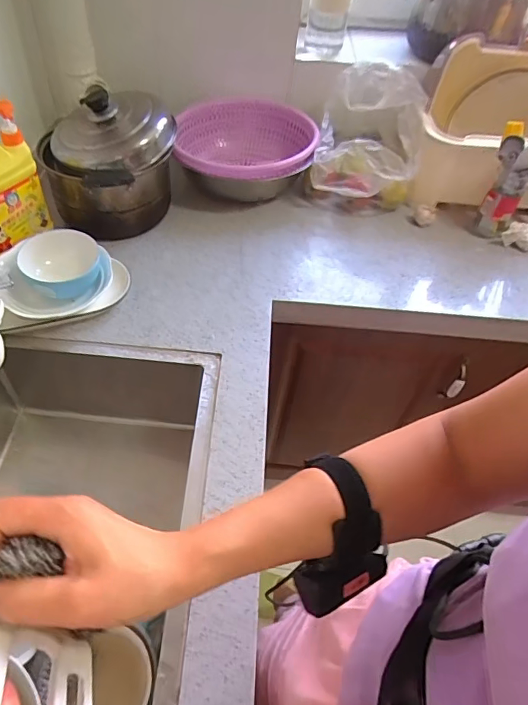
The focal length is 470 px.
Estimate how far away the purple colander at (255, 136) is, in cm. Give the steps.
Opposite edges: (176, 134), (318, 142)
True size ≈ 30.5 cm
Apparent size = √((318 − 176)² + (142 − 134)²) = 142 px
Distance = focal length × true size / apparent size = 470 × 30.5 / 142 = 101.0 cm
